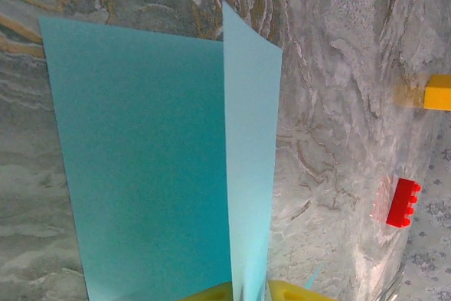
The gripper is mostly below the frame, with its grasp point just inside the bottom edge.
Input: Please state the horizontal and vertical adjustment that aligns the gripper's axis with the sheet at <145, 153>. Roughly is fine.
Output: It's 0.04 m left and 0.04 m up.
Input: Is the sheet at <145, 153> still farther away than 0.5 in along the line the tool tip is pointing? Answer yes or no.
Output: yes
